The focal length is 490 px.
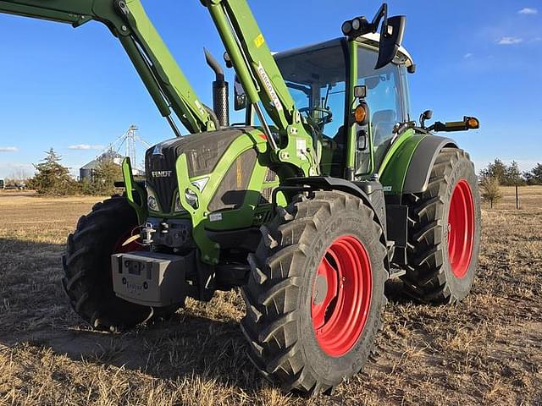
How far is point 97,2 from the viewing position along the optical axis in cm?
380

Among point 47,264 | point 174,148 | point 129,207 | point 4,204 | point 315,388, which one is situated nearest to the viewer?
point 315,388

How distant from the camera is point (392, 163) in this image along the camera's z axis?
17.0ft

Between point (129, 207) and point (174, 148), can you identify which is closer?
point (174, 148)

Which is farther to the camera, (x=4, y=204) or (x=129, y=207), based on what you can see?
(x=4, y=204)

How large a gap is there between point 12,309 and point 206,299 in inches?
104

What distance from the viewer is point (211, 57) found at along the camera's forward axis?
484 cm

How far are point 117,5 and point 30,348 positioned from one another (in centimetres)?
284

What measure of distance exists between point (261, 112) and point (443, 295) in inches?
107

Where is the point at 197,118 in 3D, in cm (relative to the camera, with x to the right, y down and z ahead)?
(-68, -78, 450)

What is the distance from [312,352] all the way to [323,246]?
664mm

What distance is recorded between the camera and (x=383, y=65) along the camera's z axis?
382 cm

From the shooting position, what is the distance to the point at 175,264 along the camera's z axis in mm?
3451

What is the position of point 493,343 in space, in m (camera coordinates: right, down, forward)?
(1.81, 1.15, 3.96)

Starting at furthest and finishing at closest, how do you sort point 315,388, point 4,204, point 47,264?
point 4,204 > point 47,264 > point 315,388

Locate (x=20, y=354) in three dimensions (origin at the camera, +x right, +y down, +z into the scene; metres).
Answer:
(-1.94, 1.18, 3.77)

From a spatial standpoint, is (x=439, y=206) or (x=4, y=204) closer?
(x=439, y=206)

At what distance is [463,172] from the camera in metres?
5.64

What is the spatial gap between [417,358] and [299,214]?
1544mm

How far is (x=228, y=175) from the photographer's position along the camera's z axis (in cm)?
389

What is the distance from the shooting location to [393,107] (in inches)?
218

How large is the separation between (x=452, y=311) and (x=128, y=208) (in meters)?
3.32

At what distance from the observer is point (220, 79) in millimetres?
4793
